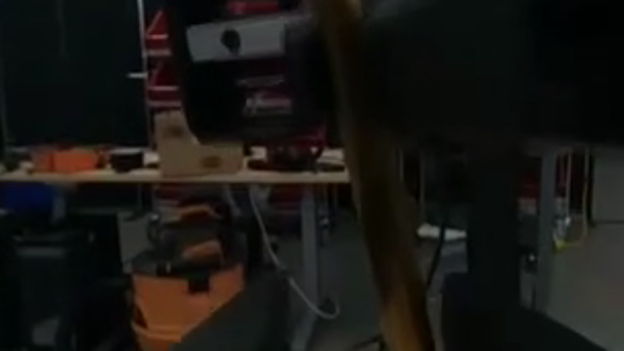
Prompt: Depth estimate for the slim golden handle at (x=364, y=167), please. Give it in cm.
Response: Maybe 8.6cm.

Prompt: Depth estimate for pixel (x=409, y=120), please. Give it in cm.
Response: Maybe 8.0cm.

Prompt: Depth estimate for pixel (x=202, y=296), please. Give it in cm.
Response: Maybe 252.7cm.

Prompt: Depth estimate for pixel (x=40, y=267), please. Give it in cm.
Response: Maybe 271.9cm.

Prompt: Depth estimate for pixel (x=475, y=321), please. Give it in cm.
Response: Maybe 8.9cm.

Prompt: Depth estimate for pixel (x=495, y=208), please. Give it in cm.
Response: Maybe 50.7cm.

